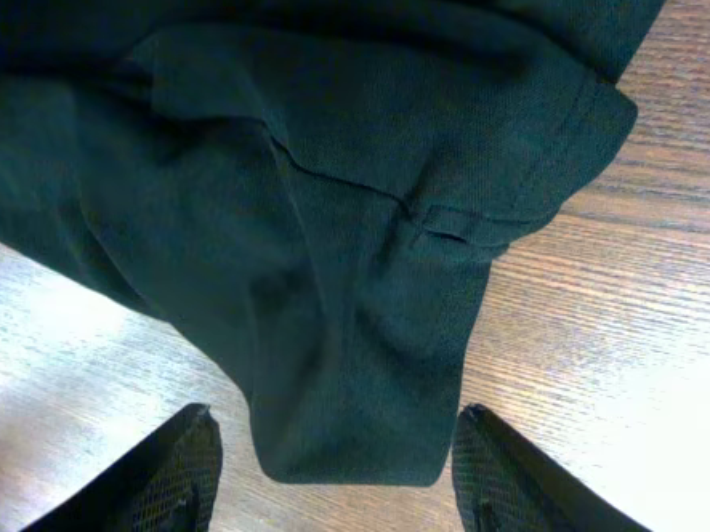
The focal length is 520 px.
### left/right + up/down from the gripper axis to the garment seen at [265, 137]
Left by 1.1 inches; up by 0.9 inches

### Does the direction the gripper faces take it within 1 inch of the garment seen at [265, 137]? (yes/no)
No

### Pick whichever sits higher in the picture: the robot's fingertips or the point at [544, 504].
The robot's fingertips

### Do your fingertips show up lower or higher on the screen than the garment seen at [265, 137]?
Lower

